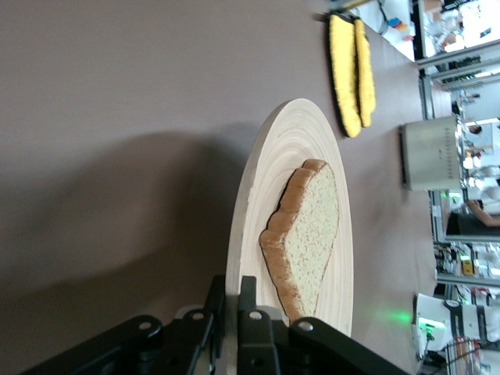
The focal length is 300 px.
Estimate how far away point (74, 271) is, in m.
0.191
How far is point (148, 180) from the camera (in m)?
0.239
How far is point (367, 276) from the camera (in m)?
0.680
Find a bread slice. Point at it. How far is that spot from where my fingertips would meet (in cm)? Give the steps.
Where the fingertips would meet: pixel (233, 305), depth: about 16.4 cm
Bread slice: pixel (298, 238), depth: about 25.0 cm
Ahead = object depth - fingertip depth = 25.0 - 16.4 = 8.6 cm
Right of the fingertips: about 4.8 cm
Down from the fingertips: about -2.3 cm
Distance = sqrt(ahead^2 + right^2 + down^2) = sqrt(8.6^2 + 4.8^2 + (-2.3)^2) = 10.1 cm
